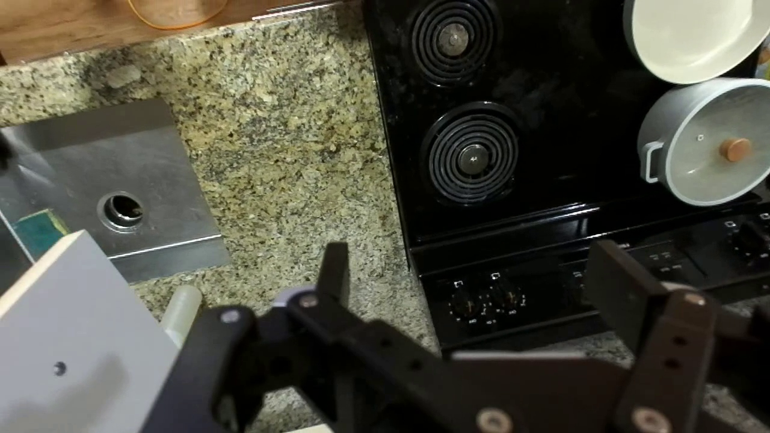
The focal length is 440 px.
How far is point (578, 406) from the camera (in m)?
0.08
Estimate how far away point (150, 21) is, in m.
1.53
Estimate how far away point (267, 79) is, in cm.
83.6
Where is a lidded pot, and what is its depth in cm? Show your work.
Position in the image: (710, 144)
Endpoints: (703, 82), (703, 206)
Size in the image = 206 − 82 = 124 px
Physical size ≈ 24.0 cm
Distance from the camera = focal length × physical size / size in the image = 440 × 24.0 / 124 = 85.2 cm
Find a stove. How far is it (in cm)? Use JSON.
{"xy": [511, 180], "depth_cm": 94.4}
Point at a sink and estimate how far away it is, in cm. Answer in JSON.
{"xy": [150, 168], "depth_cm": 104.5}
